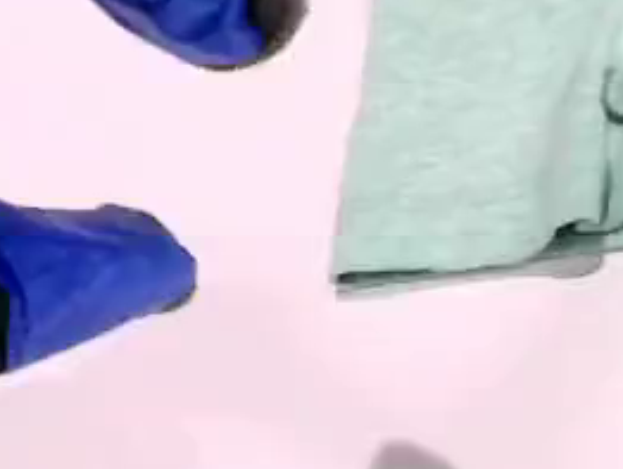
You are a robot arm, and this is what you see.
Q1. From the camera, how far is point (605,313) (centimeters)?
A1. 14.2 centimeters.

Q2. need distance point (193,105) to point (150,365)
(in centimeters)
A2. 6.2 centimeters.

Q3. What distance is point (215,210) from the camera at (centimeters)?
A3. 19.3 centimeters.

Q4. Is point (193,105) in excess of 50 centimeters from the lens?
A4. Nope.

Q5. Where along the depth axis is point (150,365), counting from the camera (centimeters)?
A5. 18.2 centimeters.

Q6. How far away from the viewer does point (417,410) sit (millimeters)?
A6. 150 millimeters.

